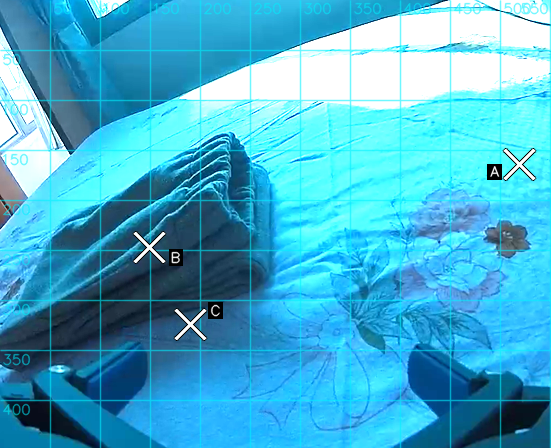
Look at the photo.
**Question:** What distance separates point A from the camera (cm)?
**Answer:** It's about 27.2 cm away.

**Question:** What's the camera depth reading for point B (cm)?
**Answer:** 29.8 cm or so.

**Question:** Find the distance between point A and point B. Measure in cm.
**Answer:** Around 29.6 cm.

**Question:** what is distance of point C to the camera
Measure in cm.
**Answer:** Point C sits about 28.2 cm away.

